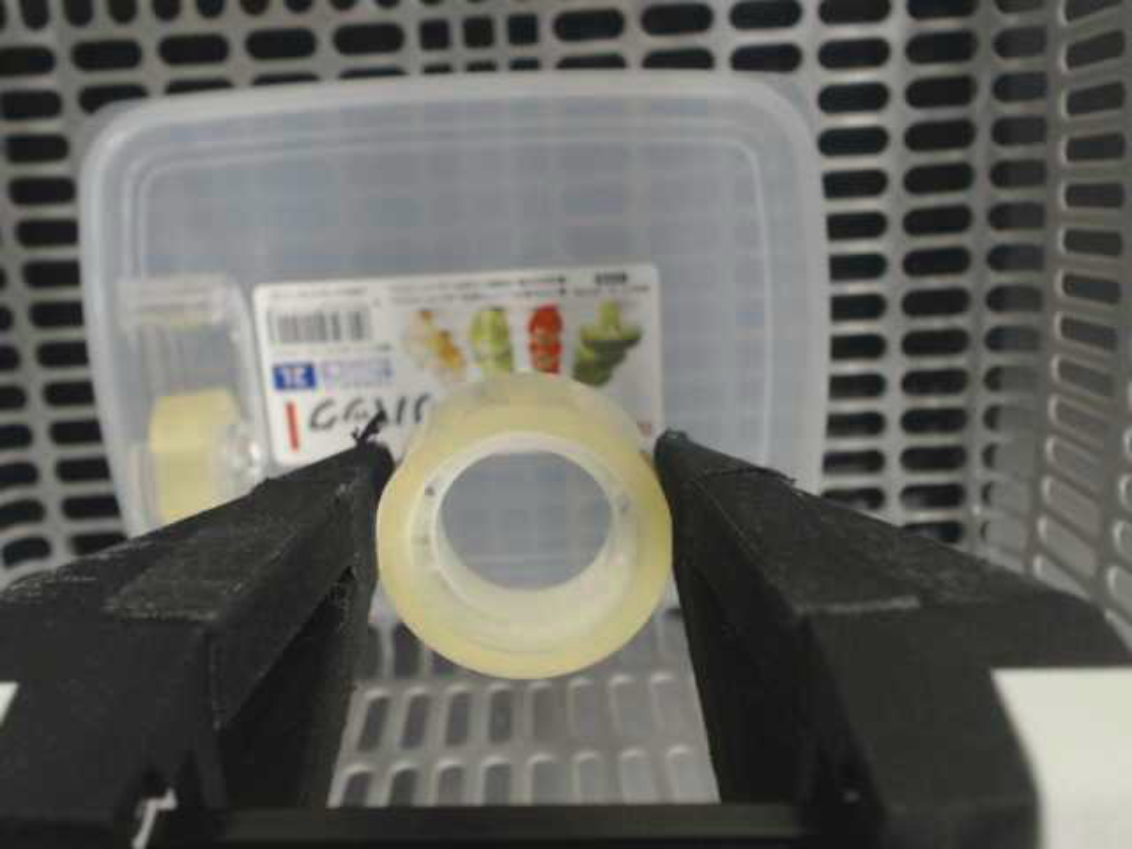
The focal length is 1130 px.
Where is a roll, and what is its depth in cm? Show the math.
Location: (497, 628)
Edges: (377, 526), (669, 526)
Apparent size = 669 - 377 = 292 px
True size ~ 3.8 cm
Depth = focal length * true size / apparent size = 1130 * 3.8 / 292 = 14.7 cm
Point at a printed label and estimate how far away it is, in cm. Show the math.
Location: (351, 349)
Edges: (263, 375), (660, 352)
Apparent size = sqrt((660 - 263)**2 + (375 - 352)**2) = 398 px
True size ~ 11.3 cm
Depth = focal length * true size / apparent size = 1130 * 11.3 / 398 = 32.1 cm
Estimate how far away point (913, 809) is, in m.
0.07
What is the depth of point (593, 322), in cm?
31.8
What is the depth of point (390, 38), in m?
0.37
